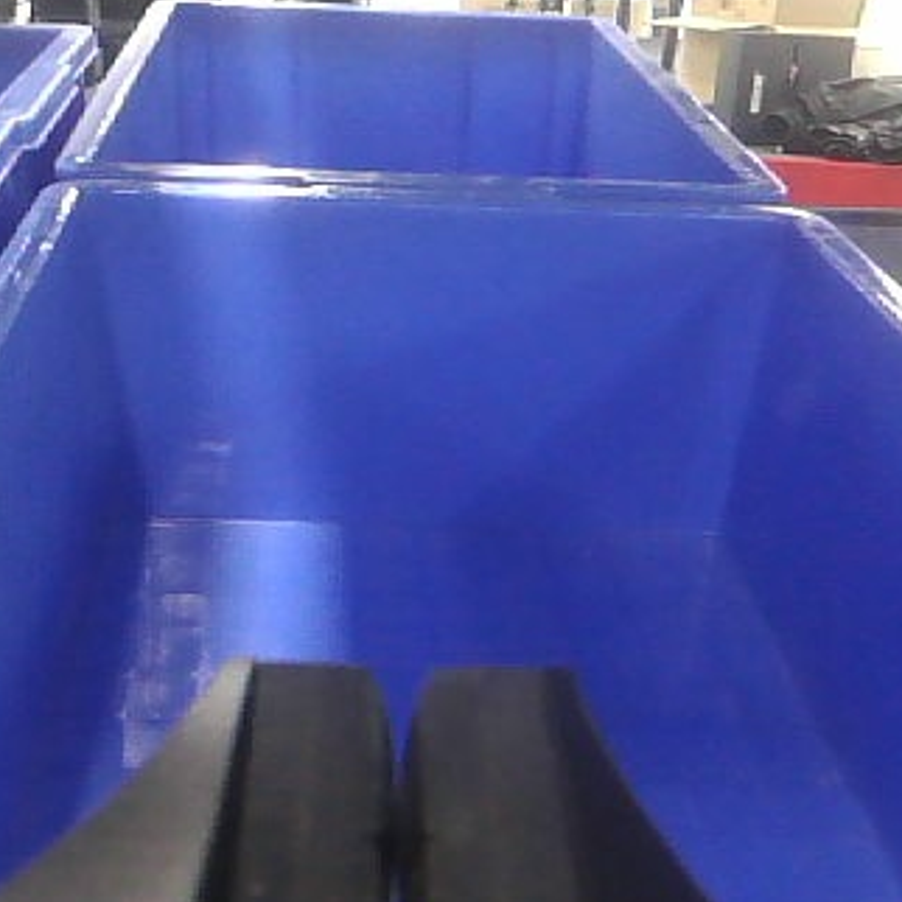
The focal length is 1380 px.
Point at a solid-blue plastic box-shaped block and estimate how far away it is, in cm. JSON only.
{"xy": [217, 93], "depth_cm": 103.1}
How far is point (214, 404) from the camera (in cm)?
64.7
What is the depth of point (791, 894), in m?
0.470
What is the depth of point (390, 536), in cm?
66.7
